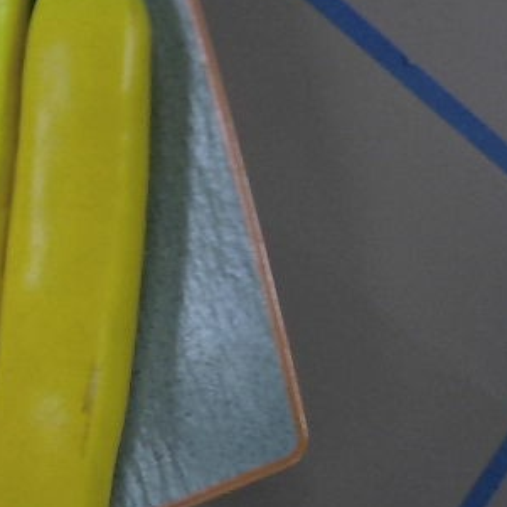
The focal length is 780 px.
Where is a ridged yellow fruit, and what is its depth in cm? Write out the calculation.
Location: (73, 265)
Opposite edges: (4, 295), (136, 311)
Span in pixels = √((136 - 4)² + (311 - 295)²) = 133 px
Physical span ≈ 3.6 cm
Depth = focal length × physical span / span in pixels = 780 × 3.6 / 133 = 21.1 cm
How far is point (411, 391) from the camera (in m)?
0.309
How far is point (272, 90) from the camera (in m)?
0.293
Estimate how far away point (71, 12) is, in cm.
20.7
